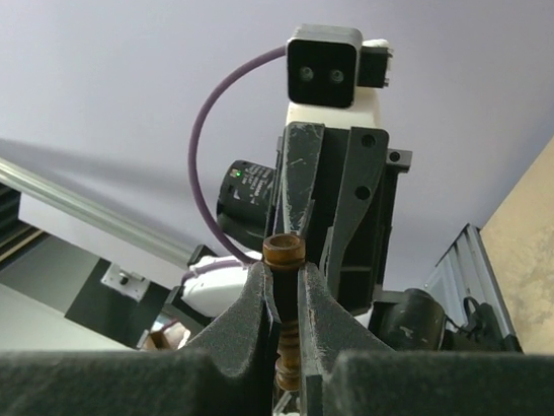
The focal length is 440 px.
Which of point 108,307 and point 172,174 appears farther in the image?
point 108,307

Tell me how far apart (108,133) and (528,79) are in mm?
662

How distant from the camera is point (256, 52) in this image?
0.657 meters

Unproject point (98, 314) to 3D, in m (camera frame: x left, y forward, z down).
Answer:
(0.492, 1.216, 0.293)

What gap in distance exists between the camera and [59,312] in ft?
10.917

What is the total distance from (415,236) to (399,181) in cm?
10.6

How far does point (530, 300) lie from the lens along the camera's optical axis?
478mm

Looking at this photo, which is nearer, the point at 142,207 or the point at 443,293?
the point at 443,293

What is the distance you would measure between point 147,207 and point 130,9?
0.336 meters

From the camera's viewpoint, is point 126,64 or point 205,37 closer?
point 205,37

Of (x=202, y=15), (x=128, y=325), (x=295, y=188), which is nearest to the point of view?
(x=295, y=188)

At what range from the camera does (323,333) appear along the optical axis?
0.275ft

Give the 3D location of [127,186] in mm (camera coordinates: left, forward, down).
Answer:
(276, 821, -39)

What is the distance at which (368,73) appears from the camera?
0.856 feet

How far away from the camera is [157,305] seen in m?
1.241

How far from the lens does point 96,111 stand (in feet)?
2.506

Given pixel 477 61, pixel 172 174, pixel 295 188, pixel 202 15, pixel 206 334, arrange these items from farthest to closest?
pixel 172 174
pixel 202 15
pixel 477 61
pixel 295 188
pixel 206 334

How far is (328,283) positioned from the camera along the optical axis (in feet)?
0.677

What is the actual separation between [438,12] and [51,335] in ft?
11.051

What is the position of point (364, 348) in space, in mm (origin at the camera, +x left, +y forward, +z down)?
(-15, 77, 25)

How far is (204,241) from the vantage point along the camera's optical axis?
0.841 meters

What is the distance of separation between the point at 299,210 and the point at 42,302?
12.351ft

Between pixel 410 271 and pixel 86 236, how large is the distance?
723 mm
